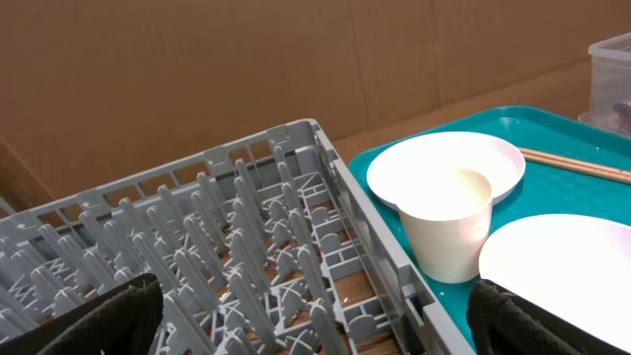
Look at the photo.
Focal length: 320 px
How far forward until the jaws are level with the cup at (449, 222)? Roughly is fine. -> 12 centimetres
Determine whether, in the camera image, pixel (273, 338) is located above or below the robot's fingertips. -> below
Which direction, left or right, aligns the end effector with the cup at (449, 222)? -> right
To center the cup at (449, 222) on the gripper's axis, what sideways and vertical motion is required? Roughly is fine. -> right 10 centimetres / down 6 centimetres
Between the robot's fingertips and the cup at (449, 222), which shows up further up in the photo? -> the cup at (449, 222)
